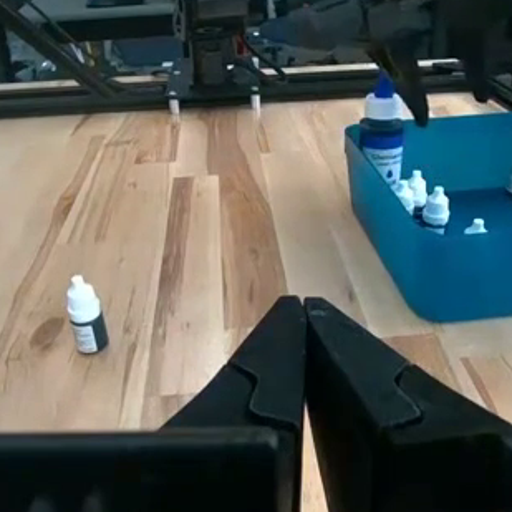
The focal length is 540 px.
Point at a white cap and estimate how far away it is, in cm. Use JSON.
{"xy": [83, 300], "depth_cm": 30.3}
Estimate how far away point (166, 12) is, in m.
1.080
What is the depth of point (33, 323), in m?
0.342
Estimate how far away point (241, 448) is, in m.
0.035
